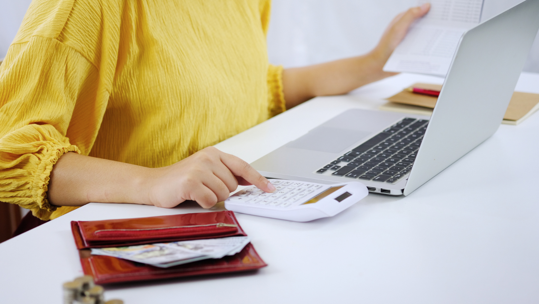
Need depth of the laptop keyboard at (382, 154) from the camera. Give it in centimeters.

Roughly 98.4 cm

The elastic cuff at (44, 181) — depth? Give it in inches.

Roughly 34.0 in

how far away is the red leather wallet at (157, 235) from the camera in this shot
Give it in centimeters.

Roughly 74.3 cm

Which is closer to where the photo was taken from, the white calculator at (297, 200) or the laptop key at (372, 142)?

The white calculator

